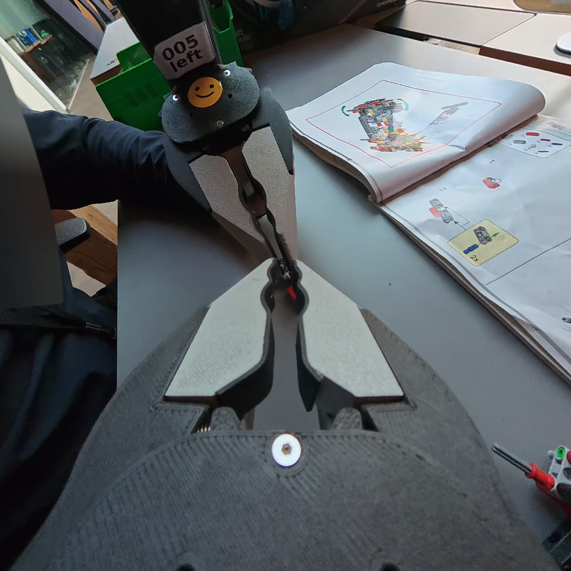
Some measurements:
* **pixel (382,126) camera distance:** 29.9 cm
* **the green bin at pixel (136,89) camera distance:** 45.7 cm
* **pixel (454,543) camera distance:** 3.9 cm
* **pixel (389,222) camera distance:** 24.0 cm
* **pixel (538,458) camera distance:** 13.2 cm
